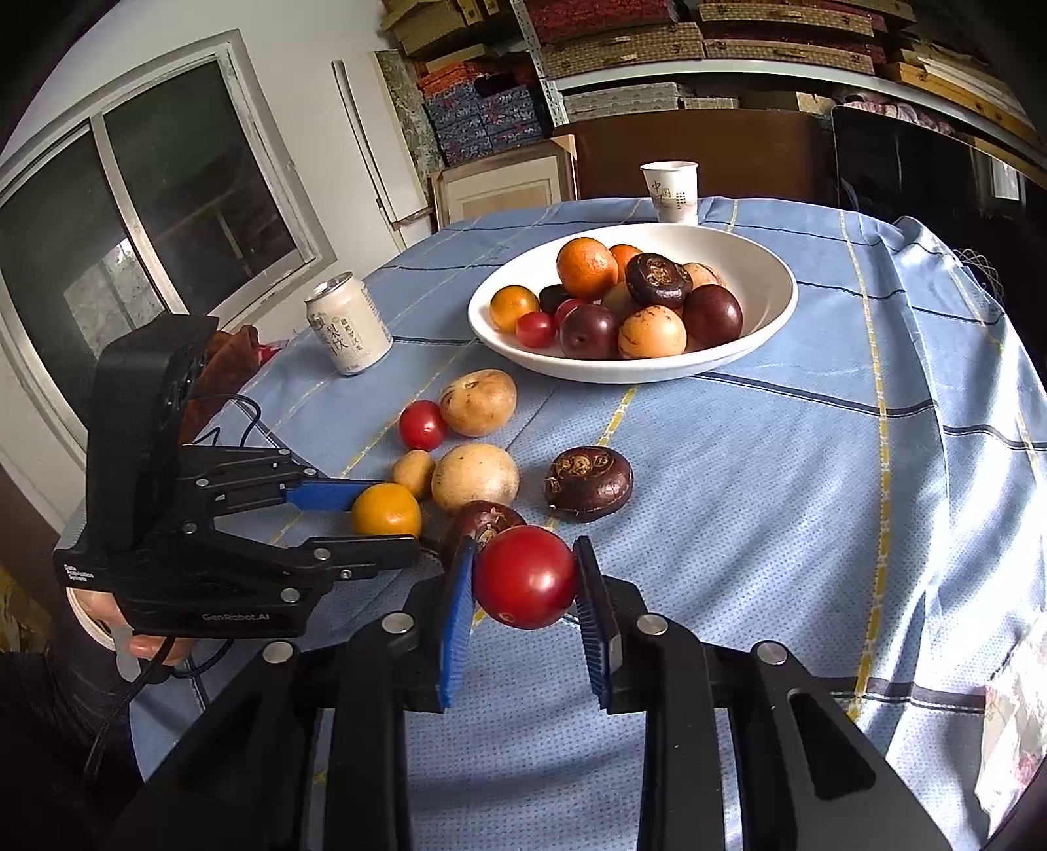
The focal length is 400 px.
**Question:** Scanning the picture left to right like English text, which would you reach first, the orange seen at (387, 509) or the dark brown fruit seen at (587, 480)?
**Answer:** the orange

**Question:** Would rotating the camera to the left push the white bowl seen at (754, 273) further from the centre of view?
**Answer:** yes

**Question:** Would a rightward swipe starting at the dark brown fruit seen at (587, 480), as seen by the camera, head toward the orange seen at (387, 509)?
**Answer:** no

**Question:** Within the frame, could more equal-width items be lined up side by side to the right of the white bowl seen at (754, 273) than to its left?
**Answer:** no

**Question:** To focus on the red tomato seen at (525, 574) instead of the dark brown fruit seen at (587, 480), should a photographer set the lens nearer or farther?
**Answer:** nearer

